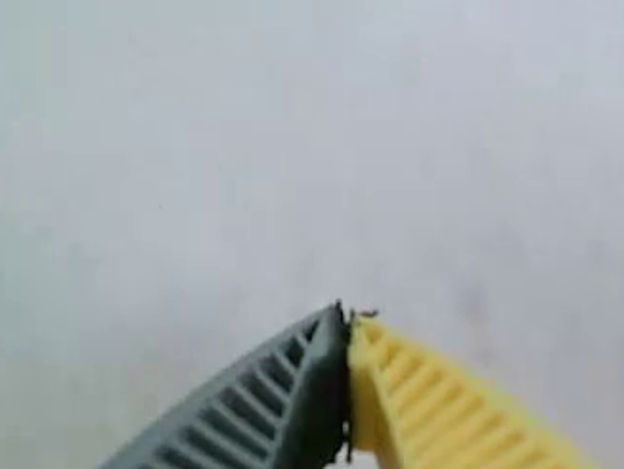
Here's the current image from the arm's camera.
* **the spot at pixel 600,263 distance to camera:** 21.2 cm.
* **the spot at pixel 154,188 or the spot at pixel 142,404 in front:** The spot at pixel 142,404.
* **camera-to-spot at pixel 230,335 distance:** 21.7 cm.
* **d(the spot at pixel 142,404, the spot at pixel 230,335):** 2.5 cm.
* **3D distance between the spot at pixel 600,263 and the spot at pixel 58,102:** 16.7 cm.
